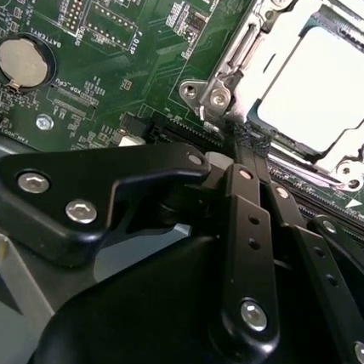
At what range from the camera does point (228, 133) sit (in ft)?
0.493

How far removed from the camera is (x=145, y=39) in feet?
0.459

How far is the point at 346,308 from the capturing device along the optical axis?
7.2 centimetres

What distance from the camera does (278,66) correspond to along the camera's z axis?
133 millimetres

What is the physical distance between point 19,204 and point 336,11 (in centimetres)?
12.6

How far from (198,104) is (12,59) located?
7.9 cm

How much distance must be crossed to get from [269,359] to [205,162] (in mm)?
65

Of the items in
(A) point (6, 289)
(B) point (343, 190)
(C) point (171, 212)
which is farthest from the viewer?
(B) point (343, 190)

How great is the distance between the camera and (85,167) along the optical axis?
8.7 cm

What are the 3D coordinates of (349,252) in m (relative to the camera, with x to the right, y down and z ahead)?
(0.052, 0.022, 0.101)

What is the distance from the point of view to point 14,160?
0.080m

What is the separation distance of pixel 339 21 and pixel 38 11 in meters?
0.120

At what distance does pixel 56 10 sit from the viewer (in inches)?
5.44

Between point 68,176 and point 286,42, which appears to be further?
point 286,42

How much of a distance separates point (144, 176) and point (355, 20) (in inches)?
4.09

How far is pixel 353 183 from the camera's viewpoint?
0.537 ft

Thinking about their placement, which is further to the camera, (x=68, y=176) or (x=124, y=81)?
(x=124, y=81)

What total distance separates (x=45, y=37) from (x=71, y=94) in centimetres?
2.5

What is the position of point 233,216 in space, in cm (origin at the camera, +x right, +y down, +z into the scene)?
(1.4, 0.9, 9.0)

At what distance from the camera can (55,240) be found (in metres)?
0.070

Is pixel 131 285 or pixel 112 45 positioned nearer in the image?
pixel 131 285

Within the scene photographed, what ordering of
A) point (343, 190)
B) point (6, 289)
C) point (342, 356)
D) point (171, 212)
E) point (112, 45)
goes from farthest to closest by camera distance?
point (343, 190)
point (112, 45)
point (171, 212)
point (6, 289)
point (342, 356)

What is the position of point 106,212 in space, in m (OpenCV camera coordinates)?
(-0.017, 0.007, 0.077)
